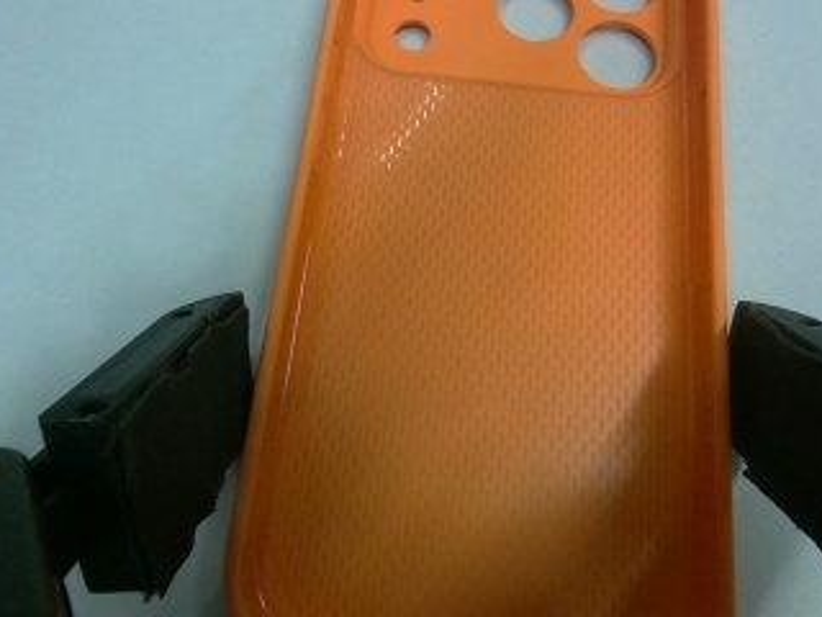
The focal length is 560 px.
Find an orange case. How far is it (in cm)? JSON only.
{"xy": [484, 471], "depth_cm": 8.8}
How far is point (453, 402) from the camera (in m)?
0.090
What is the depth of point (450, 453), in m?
0.088
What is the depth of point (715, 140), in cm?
10.2
